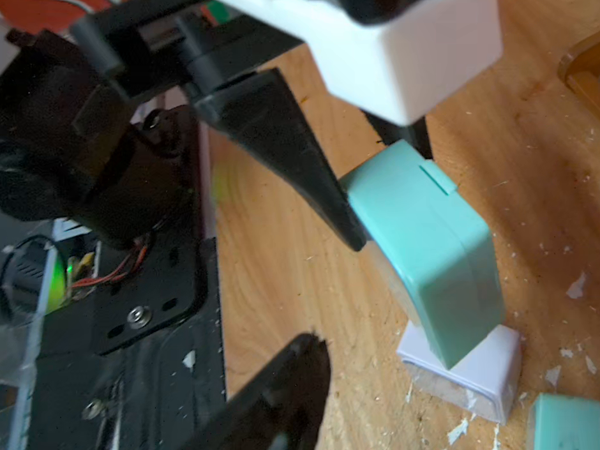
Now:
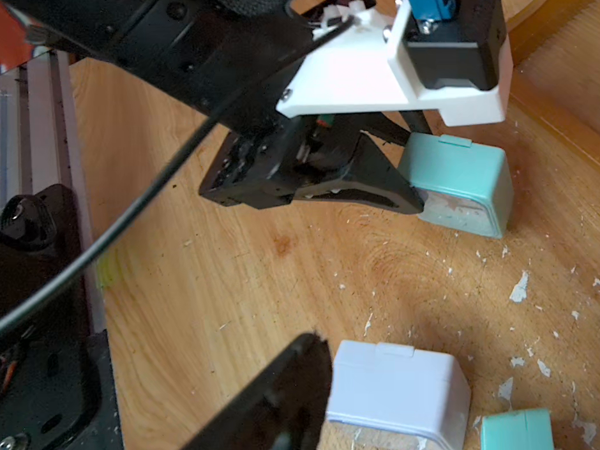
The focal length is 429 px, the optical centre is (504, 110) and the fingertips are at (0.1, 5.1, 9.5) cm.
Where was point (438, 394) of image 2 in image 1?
[503, 358]
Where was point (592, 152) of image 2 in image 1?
out of view
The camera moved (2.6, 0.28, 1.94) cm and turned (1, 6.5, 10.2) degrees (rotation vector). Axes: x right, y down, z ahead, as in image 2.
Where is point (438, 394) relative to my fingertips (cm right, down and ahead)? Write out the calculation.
Same point in image 1: (503, 358)
Lens distortion: small
Corrected for the turn = (503, 358) rotated by (-1, -6.5, -10.2) degrees = (499, 369)
Shift in x = 499 - 438 = 61 px
Pixels from centre = 499 - 504 = -5 px
Depth = (focal length * move right - pixels from centre * move ahead) / shift = (429 * 2.6 - (-5) * 1.94) / 61 = (1115.4 - (-9.7)) / 61 = 1125.1 / 61 = 18.4 cm
Right of the camera ≈ -2.9 cm
Down from the camera ≈ 11.3 cm
Offset = (right, down, depth) - fingertips = (-2.9, 11.3, 18.4) - (0.1, 5.1, 9.5) = (-3.0, 6.2, 8.9) cm
Between the fingers? no
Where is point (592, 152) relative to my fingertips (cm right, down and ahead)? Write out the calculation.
Same point in image 1: out of view, so can't triangulate
Depth ≈ 30.3 cm
Right of the camera ≈ 6.2 cm
Down from the camera ≈ 2.8 cm
Offset = (right, down, depth) - fingertips = (6.2, 2.8, 30.3) - (0.1, 5.1, 9.5) = (6.1, -2.3, 20.8) cm
Between the fingers? no
